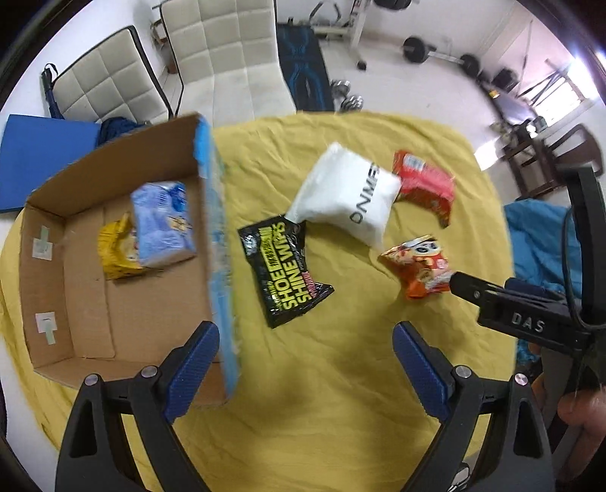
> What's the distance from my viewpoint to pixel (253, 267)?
The camera is 26.2 centimeters from pixel (253, 267).
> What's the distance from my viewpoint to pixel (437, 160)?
The camera is 30.6 centimeters from pixel (437, 160).
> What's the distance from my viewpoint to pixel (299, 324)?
The camera is 26.1 centimeters from pixel (299, 324).
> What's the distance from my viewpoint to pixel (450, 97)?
The camera is 129.0 centimeters from pixel (450, 97).
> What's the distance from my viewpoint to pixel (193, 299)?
The camera is 24.8 centimeters from pixel (193, 299).
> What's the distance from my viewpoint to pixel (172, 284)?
The camera is 24.8 centimeters from pixel (172, 284).
